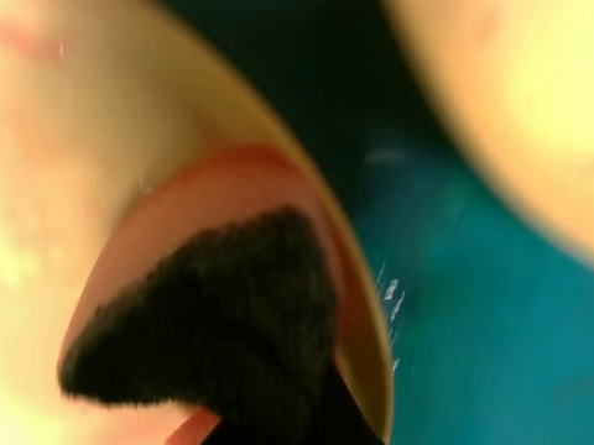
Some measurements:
Identify whichever of the surface at (378, 85) and the surface at (443, 408) lies farther from the camera. surface at (443, 408)
How far is the dark sponge at pixel (210, 314) to the surface at (509, 105) (m)? Just the number. 0.070
Q: distance between the surface at (305, 190) and the surface at (189, 122) (m)? Just the number. 0.029
How far does the surface at (284, 366) lie from the point of view of this shot (m)? Just the number. 0.069
